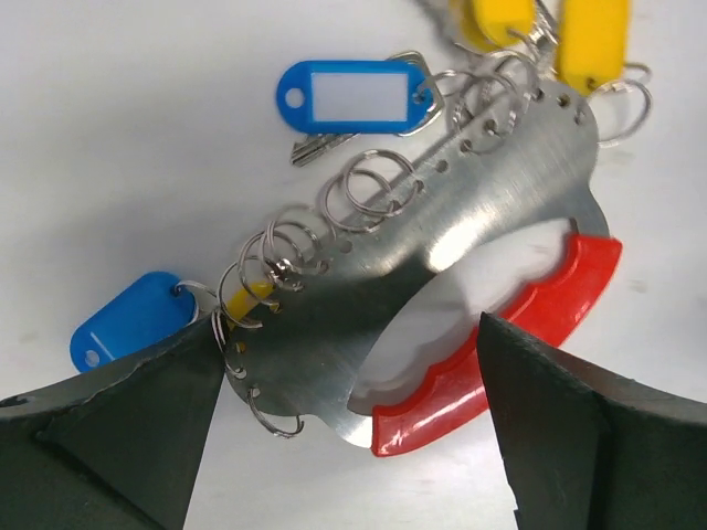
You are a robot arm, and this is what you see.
The estimated width of the blue tag at [325, 96] is 0.022 metres.
In the real world, the longest dimension of the blue tag at [325, 96] is about 0.050 metres.
The distance between the camera and the blue tag at [325, 96] comes out to 0.137 metres.
